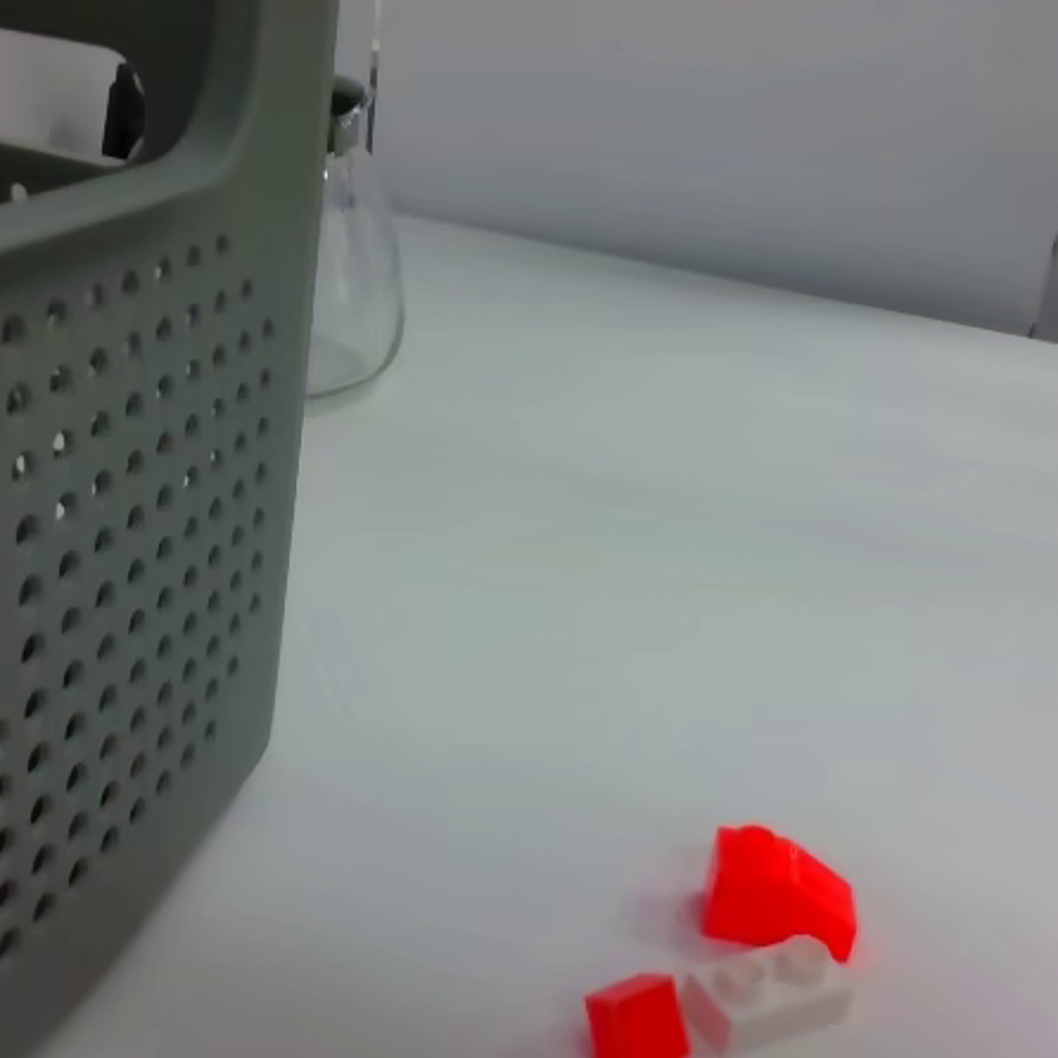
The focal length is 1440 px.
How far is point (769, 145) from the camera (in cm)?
79.1
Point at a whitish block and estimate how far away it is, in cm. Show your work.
Position in the image: (757, 997)
Edges: (691, 1019), (845, 970)
Apparent size = sqrt((845 - 691)**2 + (1019 - 970)**2) = 162 px
True size ~ 3.5 cm
Distance from the camera = focal length * true size / apparent size = 1440 * 3.5 / 162 = 31.1 cm
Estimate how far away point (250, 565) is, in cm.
30.0
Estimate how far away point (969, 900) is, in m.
0.336
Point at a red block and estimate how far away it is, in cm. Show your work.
Position in the image: (772, 890)
Edges: (709, 876), (851, 904)
Apparent size = sqrt((851 - 709)**2 + (904 - 876)**2) = 145 px
True size ~ 3.1 cm
Distance from the camera = focal length * true size / apparent size = 1440 * 3.1 / 145 = 30.8 cm
